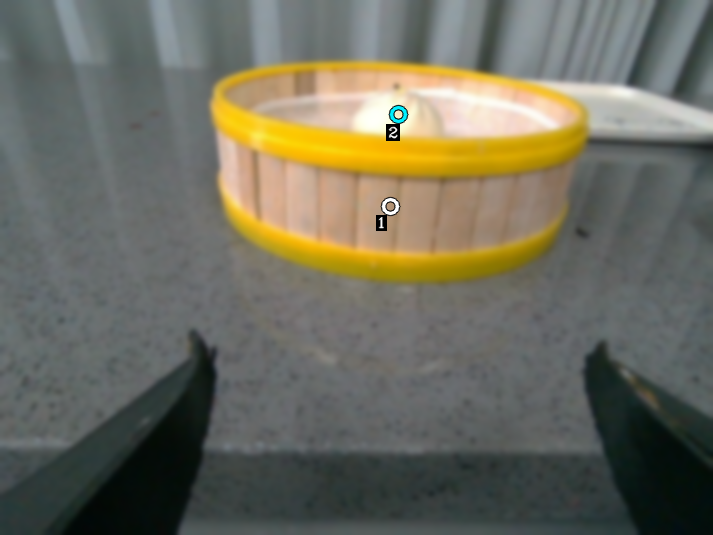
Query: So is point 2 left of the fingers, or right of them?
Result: right
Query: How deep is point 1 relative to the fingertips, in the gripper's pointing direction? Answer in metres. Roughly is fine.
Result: 0.10 m
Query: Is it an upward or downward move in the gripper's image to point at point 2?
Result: up
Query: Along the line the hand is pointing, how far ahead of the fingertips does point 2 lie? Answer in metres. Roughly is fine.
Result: 0.19 m
